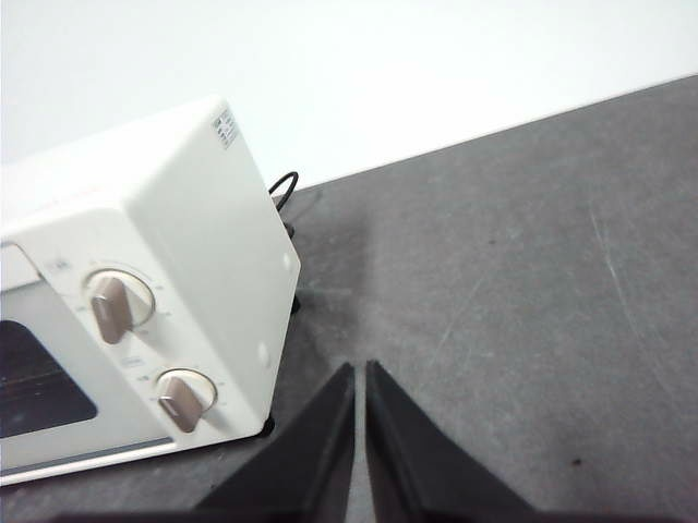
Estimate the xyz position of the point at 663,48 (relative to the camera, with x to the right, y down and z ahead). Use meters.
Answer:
(0.387, -0.268, 0.623)

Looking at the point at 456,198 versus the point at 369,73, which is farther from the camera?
the point at 369,73

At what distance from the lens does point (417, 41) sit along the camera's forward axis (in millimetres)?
630

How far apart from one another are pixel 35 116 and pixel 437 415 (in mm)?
689

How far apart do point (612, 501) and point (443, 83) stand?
541 mm

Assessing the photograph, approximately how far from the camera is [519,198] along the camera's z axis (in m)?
0.517

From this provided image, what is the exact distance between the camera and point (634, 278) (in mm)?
372

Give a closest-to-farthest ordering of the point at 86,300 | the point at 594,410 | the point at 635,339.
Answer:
the point at 86,300 < the point at 594,410 < the point at 635,339

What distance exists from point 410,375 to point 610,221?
0.232 meters

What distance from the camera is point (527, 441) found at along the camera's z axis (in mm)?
290

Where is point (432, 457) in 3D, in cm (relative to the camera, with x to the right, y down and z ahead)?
(1.2, 3.1, 7.8)

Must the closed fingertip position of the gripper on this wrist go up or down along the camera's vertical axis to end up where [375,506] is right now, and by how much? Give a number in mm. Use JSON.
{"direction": "down", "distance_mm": 23}

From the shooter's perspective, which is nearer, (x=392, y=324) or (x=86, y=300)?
(x=86, y=300)

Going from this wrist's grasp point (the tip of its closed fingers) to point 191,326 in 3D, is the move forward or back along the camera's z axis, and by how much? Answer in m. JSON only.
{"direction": "forward", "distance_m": 0.151}

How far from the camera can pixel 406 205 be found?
585 mm

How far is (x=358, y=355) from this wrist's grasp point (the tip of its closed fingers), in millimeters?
276

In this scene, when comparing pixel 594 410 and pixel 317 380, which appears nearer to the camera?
pixel 594 410

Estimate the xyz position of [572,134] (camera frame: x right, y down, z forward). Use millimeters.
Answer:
(263, -154, 606)

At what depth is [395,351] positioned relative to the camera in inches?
15.21

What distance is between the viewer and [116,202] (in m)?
0.239

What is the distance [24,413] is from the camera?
0.326 meters

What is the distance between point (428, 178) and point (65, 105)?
0.505 m

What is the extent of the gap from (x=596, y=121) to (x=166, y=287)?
0.564 m

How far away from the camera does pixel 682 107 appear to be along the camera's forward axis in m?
0.574

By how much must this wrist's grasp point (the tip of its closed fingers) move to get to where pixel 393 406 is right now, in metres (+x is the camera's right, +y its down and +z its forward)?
(0.006, -0.001, -0.028)

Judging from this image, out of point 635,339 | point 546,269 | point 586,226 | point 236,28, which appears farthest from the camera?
point 236,28

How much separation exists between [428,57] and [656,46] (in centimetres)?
28.6
